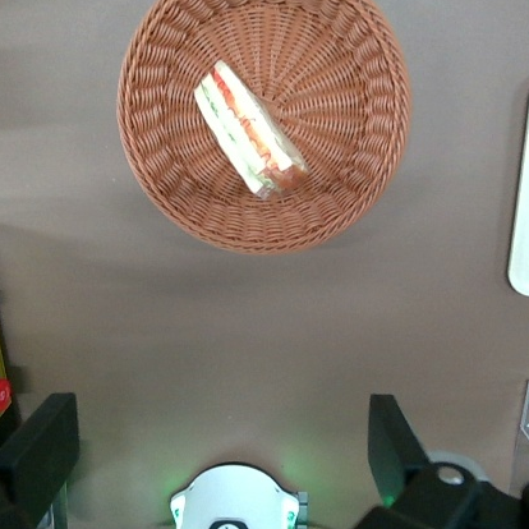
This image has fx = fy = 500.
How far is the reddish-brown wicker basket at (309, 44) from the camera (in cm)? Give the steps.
Physical size ≈ 29.1 cm
Edge pixels: (119, 102), (409, 102)
Size in the image = 409 − 119 = 290 px
Depth = focal length × physical size ÷ size in the image = 500 × 29.1 ÷ 290 = 50.2 cm
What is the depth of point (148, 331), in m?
0.646
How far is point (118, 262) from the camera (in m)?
0.616
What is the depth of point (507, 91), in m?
0.536
